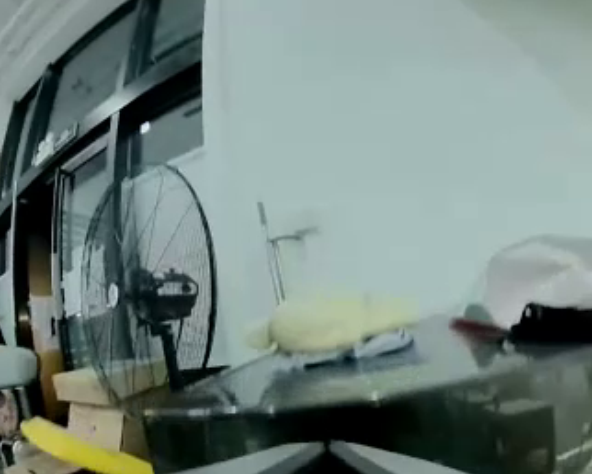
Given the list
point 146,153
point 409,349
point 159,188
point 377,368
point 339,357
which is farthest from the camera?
point 146,153

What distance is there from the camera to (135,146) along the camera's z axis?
1.958m

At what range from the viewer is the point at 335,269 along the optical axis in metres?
0.929

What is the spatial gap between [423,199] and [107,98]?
2369mm

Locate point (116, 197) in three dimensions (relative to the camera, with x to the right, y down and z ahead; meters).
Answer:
(-1.121, -0.292, 1.672)

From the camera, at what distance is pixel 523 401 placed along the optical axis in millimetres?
108

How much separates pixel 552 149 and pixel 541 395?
1121 mm

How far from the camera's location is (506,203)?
80.1 centimetres

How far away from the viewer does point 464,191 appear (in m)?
0.855

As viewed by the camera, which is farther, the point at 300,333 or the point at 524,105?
the point at 524,105

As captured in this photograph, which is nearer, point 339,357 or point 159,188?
point 339,357

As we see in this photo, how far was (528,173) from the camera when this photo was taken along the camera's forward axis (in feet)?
2.620

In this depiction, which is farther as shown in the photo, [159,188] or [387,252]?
[159,188]

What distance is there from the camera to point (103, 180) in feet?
6.191

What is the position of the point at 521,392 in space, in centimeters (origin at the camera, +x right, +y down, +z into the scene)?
(12.9, 8.2, 11.0)

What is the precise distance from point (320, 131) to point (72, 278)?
1.997 metres

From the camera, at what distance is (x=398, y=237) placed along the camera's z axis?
88.8cm

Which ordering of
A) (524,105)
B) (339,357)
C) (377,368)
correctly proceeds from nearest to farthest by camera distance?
(377,368) < (339,357) < (524,105)

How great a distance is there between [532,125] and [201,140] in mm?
1680

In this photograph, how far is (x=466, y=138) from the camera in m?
0.893

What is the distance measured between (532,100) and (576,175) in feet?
1.101

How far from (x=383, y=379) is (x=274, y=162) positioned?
1.010 meters

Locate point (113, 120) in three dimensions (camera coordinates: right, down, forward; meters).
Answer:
(-1.312, -0.896, 1.887)
